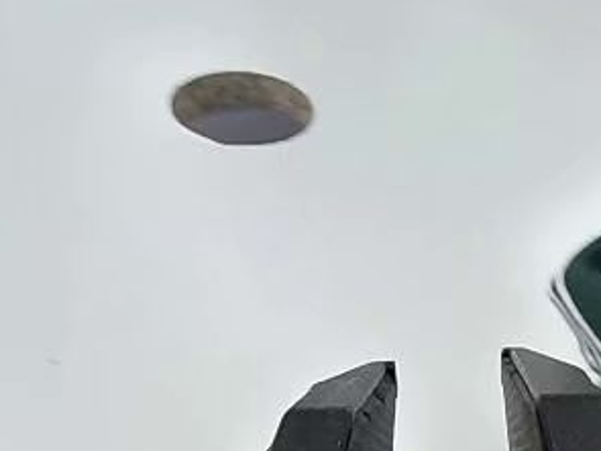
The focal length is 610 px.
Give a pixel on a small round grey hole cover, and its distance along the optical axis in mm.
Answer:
[241, 107], 308 mm

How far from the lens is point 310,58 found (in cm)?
34.1

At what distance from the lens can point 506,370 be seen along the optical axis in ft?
0.28

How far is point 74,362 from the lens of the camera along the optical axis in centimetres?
19.5

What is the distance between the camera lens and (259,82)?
32.3 cm

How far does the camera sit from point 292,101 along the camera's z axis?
0.32 meters

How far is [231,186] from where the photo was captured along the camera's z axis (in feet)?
0.87

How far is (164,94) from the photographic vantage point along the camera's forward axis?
30.7 cm

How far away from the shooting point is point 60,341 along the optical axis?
0.20 meters
